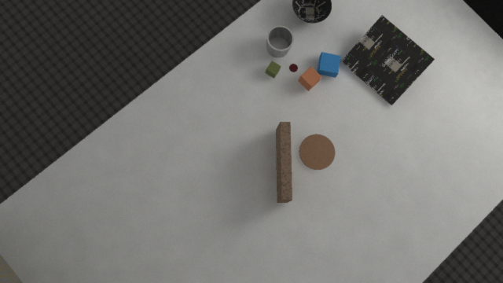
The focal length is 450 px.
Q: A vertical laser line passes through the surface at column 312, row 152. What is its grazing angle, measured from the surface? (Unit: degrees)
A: About 90 deg
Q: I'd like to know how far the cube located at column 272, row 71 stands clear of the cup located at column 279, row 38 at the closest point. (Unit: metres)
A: About 0.020 m
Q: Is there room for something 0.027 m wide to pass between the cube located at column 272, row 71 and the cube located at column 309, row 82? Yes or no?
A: Yes
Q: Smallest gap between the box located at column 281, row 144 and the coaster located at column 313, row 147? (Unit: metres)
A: About 0.033 m
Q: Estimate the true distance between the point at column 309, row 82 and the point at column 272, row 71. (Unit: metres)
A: About 0.096 m
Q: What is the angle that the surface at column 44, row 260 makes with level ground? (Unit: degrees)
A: About 0 deg
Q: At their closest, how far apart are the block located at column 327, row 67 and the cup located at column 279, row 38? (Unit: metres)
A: About 0.079 m
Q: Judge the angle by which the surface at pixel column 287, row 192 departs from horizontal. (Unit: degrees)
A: About 0 deg
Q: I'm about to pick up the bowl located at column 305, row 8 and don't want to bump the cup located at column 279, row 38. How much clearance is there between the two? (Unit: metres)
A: About 0.044 m
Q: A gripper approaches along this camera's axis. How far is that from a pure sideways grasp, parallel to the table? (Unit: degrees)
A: About 77 deg
